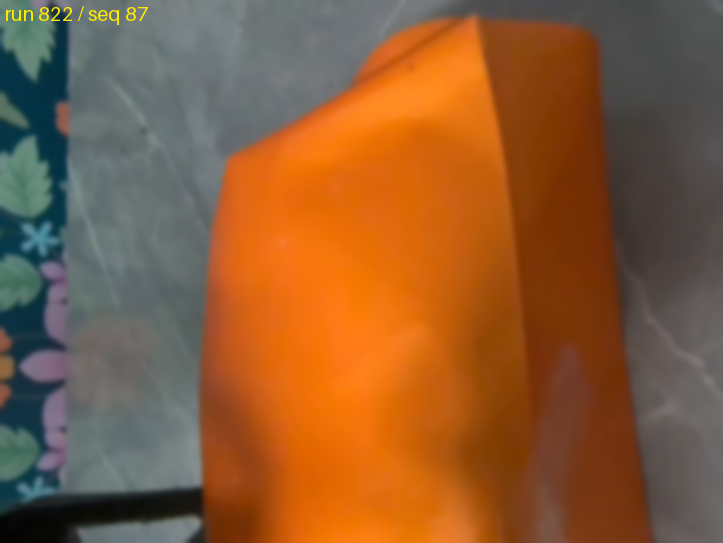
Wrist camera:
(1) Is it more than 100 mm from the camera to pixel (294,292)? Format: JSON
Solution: {"answer": true}
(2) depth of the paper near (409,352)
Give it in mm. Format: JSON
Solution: {"answer_mm": 129}
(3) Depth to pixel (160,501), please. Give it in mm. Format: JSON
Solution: {"answer_mm": 235}
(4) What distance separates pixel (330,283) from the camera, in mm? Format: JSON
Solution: {"answer_mm": 149}
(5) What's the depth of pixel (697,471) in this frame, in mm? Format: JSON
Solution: {"answer_mm": 140}
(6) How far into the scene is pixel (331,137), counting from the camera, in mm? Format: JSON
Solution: {"answer_mm": 155}
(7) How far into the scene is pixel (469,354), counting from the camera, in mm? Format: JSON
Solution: {"answer_mm": 121}
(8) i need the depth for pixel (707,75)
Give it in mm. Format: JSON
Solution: {"answer_mm": 147}
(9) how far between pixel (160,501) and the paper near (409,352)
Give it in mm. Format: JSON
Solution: {"answer_mm": 154}
